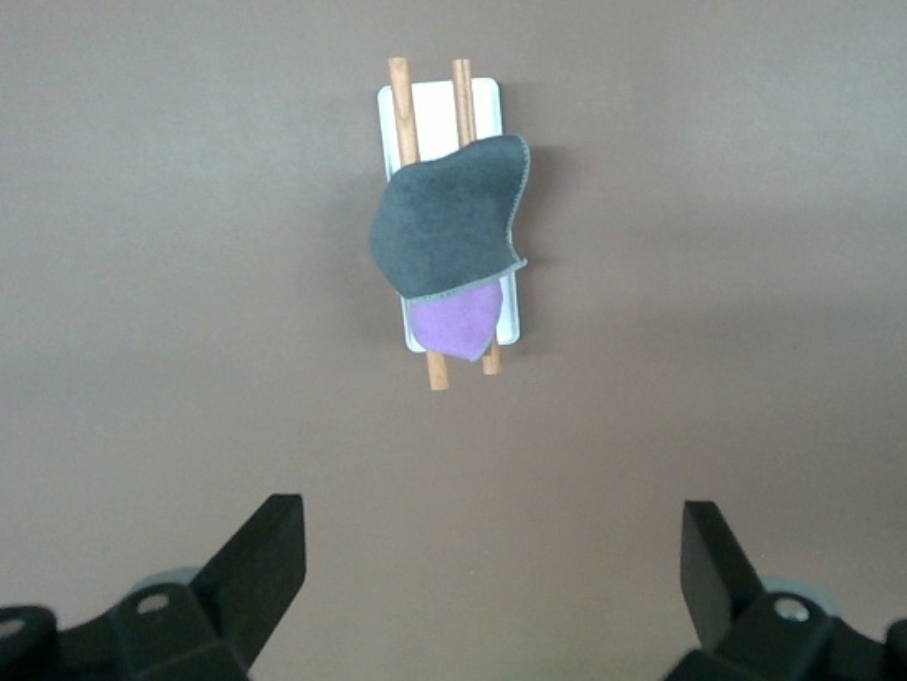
1. Are my finger tips less than 9 inches off from the towel at pixel (449,224)?
[A] Yes
[B] No
[B] No
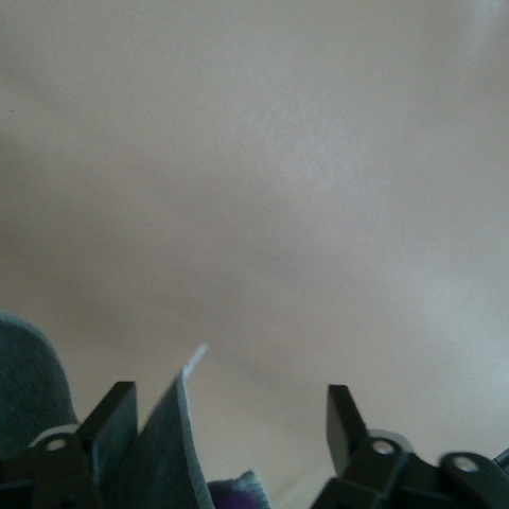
2. Are my finger tips less than 3 inches off from the cloth at pixel (165,451)?
[A] No
[B] Yes
[B] Yes
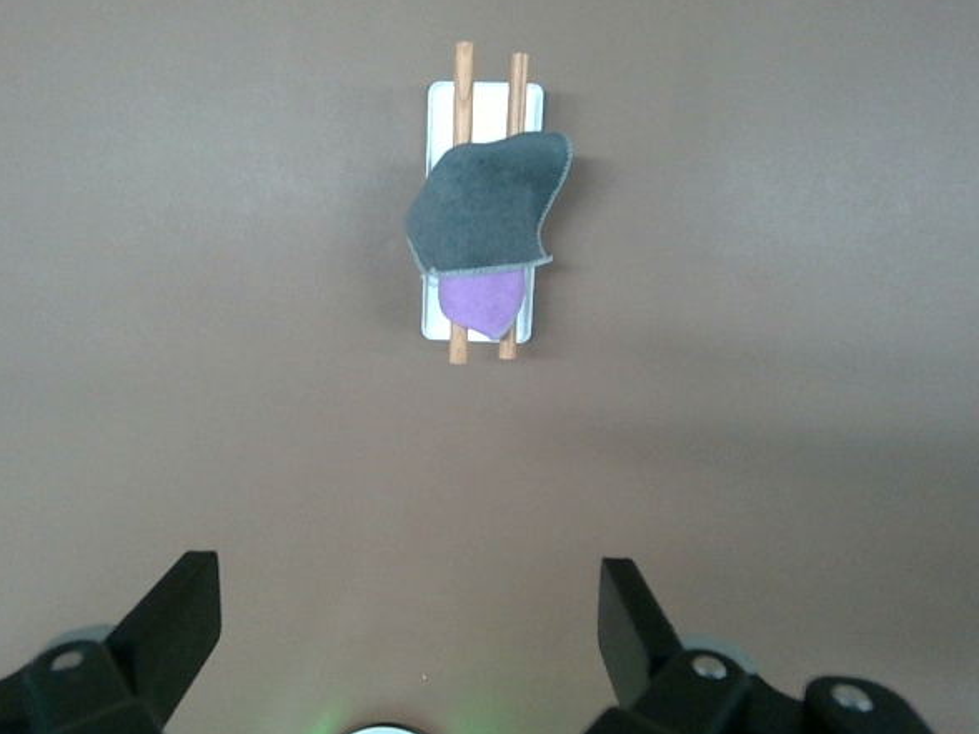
3. Are my finger tips less than 7 inches off from the rack at pixel (465,99)?
[A] No
[B] Yes
[A] No
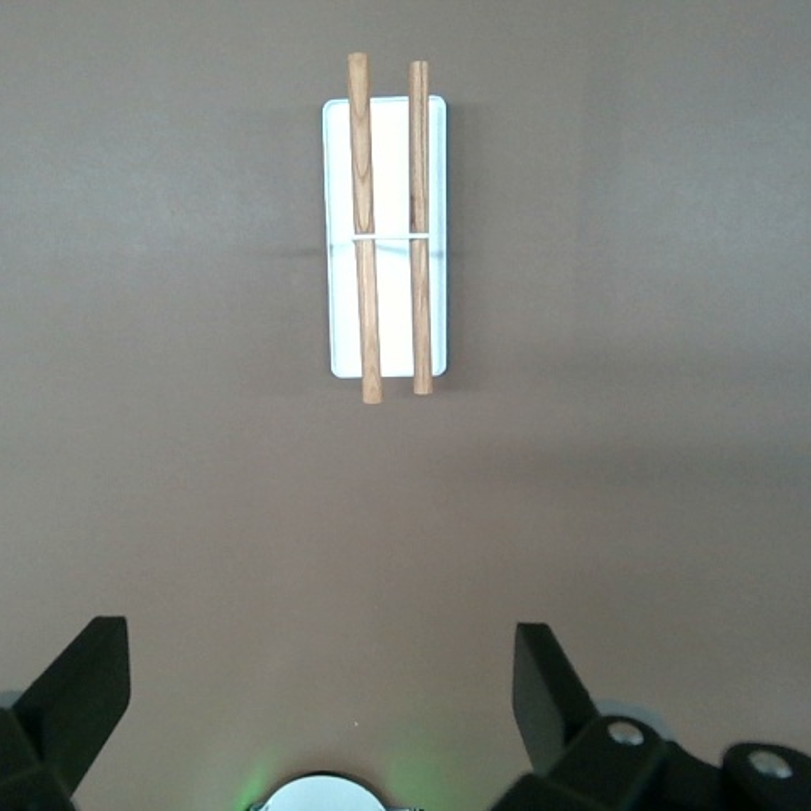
4. Are my finger tips less than 30 inches off from the rack at pixel (364,222)?
[A] No
[B] Yes
[B] Yes
